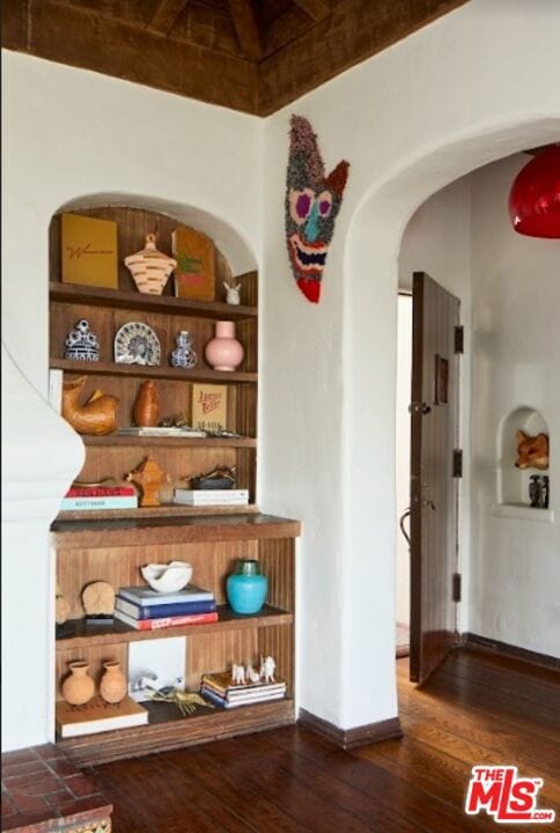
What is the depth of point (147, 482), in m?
3.279
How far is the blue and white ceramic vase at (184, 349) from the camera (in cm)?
342.2
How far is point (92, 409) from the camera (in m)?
3.098
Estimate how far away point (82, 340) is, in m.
3.121
